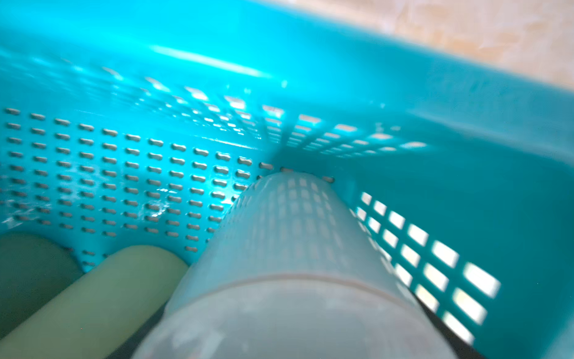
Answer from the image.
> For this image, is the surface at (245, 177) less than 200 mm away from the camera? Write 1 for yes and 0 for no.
1
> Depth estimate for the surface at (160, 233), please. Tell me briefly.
About 159 mm.
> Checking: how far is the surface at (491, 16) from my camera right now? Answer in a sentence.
The depth is 133 mm.
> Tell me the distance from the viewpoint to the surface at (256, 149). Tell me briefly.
Around 144 mm.
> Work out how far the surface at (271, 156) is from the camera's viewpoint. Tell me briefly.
Roughly 145 mm from the viewpoint.
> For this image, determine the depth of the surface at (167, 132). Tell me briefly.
Estimated at 141 mm.
